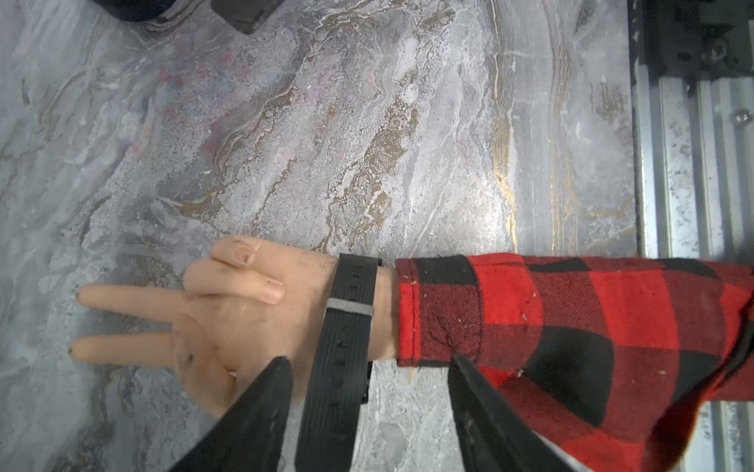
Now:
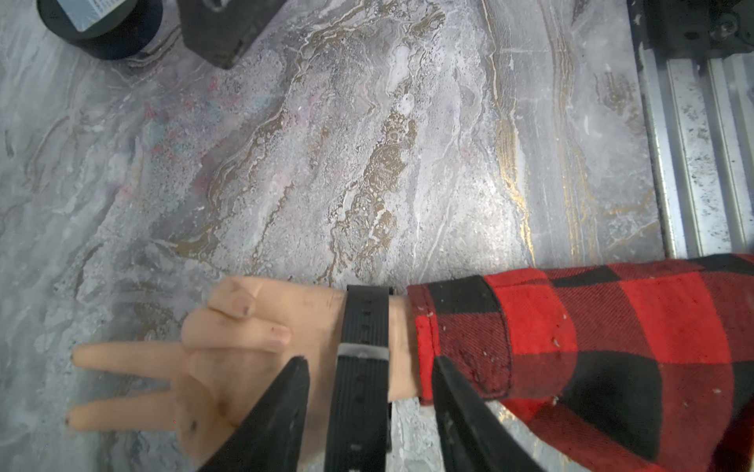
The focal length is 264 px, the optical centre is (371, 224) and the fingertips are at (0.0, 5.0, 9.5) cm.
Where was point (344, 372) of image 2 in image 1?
[331, 323]
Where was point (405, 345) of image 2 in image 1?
[388, 308]
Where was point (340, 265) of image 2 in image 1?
[334, 238]
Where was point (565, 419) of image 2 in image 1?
[527, 389]
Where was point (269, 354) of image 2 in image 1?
[263, 305]
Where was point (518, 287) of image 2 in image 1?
[496, 267]
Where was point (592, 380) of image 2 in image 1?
[553, 354]
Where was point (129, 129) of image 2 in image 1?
[143, 90]
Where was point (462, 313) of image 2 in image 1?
[442, 284]
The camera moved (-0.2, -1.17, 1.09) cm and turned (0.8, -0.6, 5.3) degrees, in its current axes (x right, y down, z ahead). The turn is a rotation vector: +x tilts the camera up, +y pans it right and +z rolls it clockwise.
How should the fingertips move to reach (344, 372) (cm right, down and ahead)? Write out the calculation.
Match in image 1: (331, 323)
Lens distortion: small
Without the rotation = (331, 323) rotated by (-0.8, 0.6, -5.3) degrees = (343, 330)
Disparity in y = 330 - 372 = -42 px
Pixels from centre = 330 - 224 = 106 px
Depth = (focal length * move down - pixels from centre * move ahead) / disparity = (264 * (-1.17) - 106 * 1.09) / (-42) = (-308.88 - 115.54) / (-42) = -424.42 / (-42) = 10.1 cm
Right of the camera ≈ -1.0 cm
Down from the camera ≈ 5.3 cm
Offset = (right, down, depth) - fingertips = (-1.0, 5.3, 10.1) - (0.0, 5.0, 9.5) = (-1.0, 0.3, 0.6) cm
If I closed now, would that point be between the fingertips? yes
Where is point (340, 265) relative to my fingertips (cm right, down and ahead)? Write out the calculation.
Match in image 1: (334, 238)
Lens distortion: small, but non-square pixels can throw off triangulation
Depth ≈ 18.4 cm
Right of the camera ≈ -2.1 cm
Down from the camera ≈ 2.7 cm
Offset = (right, down, depth) - fingertips = (-2.1, 2.7, 18.4) - (0.0, 5.0, 9.5) = (-2.1, -2.3, 8.9) cm
If I closed now, would that point be between the fingertips? no
